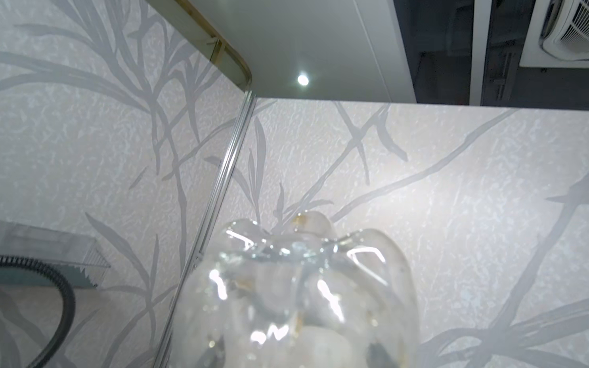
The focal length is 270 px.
The z-distance from the camera to the spot at (x=434, y=351) is 512 millimeters.
In camera coordinates, the spot at (x=21, y=50) has a depth of 505 millimeters.
Comparing the spot at (x=588, y=158) with the spot at (x=48, y=306), the object at greater depth is the spot at (x=48, y=306).
The Euclidean distance from the spot at (x=348, y=201) to the spot at (x=588, y=158) measures 442 millimeters.
From the look of it, the spot at (x=418, y=106) is 661 millimeters from the camera.
The distance between the camera and the spot at (x=348, y=201) comes out to 688 millimeters.
Relative to the camera, the spot at (x=167, y=58) sits at a depth of 720 millimeters.
The Euclidean distance from the spot at (x=21, y=50) to the spot at (x=48, y=306) measures 502 millimeters.
